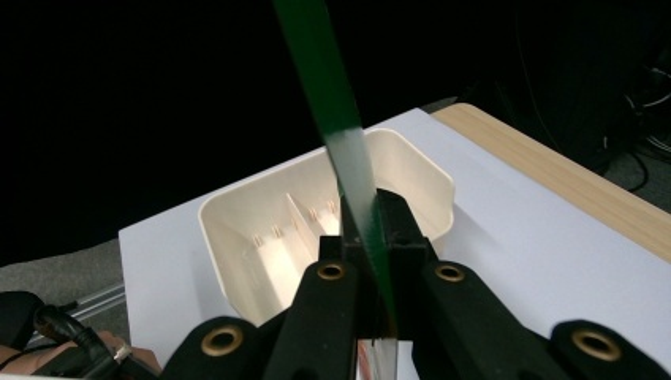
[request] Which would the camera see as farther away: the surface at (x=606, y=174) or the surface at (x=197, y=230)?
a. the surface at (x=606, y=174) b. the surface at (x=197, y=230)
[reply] a. the surface at (x=606, y=174)
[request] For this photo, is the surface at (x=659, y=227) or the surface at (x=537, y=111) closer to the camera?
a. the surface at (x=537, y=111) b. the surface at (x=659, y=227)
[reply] b. the surface at (x=659, y=227)
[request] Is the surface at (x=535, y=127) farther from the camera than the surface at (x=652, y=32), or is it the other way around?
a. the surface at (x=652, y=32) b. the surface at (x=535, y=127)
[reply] b. the surface at (x=535, y=127)
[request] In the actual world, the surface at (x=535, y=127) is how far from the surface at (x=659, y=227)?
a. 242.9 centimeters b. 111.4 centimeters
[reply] b. 111.4 centimeters
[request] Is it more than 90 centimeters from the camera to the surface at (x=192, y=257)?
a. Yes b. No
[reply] b. No
